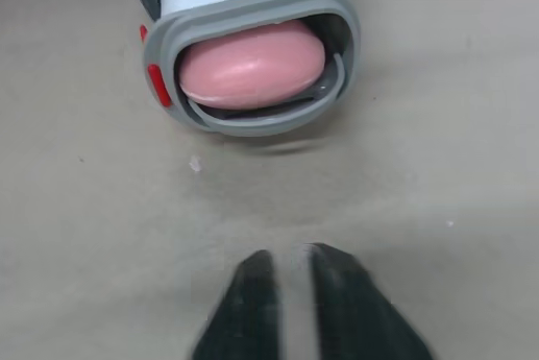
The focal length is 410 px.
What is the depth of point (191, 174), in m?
0.157
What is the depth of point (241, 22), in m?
0.122
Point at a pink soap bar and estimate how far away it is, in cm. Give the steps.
Position in the image: (253, 68)
Edge pixels: (182, 86), (324, 51)
Apparent size = √((324 − 182)² + (86 − 51)²) = 146 px
Actual size ≈ 4.6 cm
Depth = focal length × actual size ÷ apparent size = 410 × 4.6 ÷ 146 = 12.9 cm
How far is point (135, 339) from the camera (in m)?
0.130
